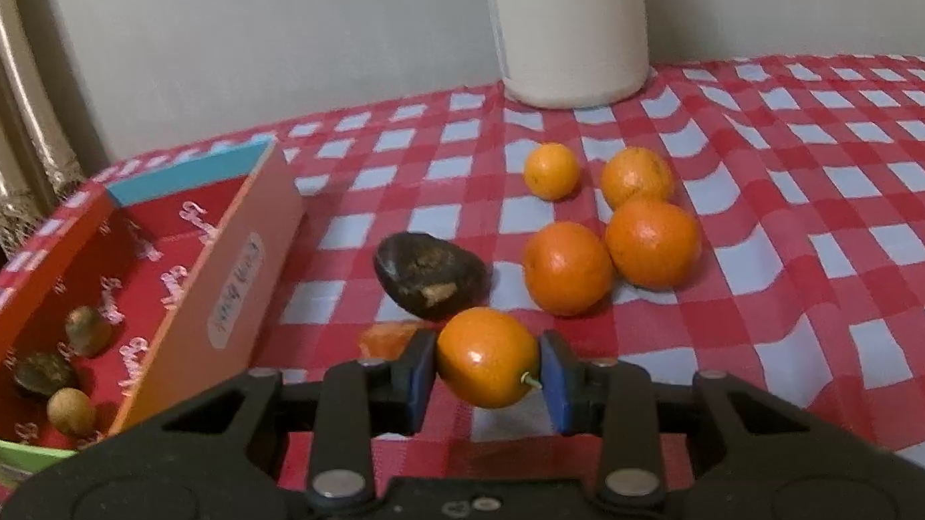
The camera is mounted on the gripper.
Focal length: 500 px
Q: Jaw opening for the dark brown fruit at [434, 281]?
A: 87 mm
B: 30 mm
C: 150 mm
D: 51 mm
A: D
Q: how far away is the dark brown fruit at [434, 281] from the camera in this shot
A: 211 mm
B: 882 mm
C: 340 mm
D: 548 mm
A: A
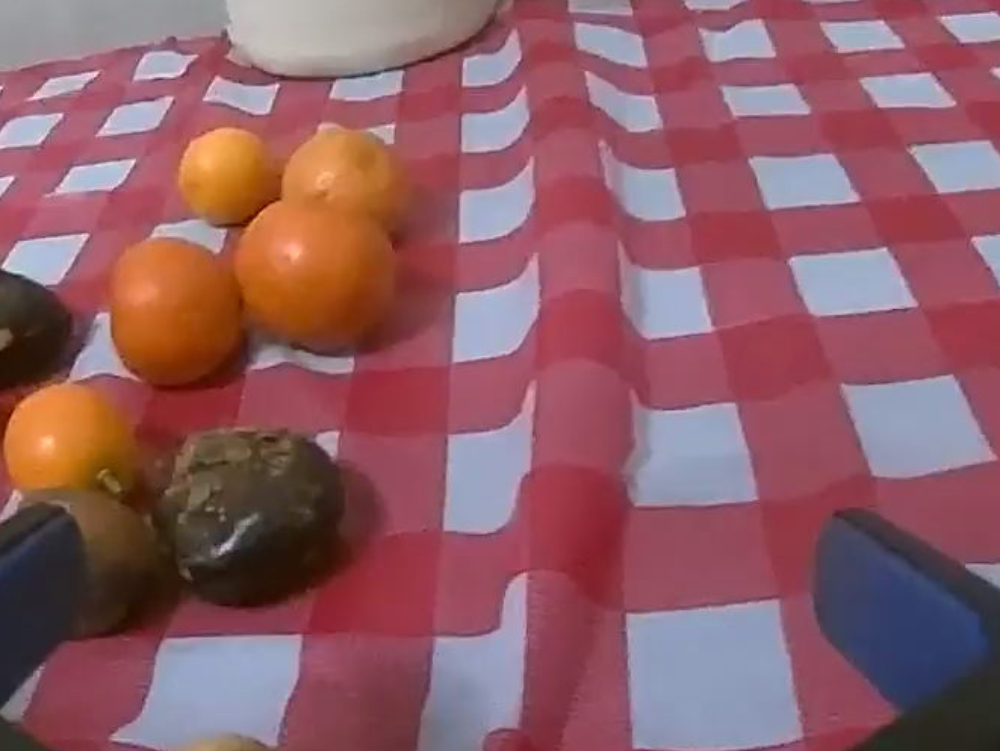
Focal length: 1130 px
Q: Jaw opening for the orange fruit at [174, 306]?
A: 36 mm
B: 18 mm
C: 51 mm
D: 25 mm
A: A
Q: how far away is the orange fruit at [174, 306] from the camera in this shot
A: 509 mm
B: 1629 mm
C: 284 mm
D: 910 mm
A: C
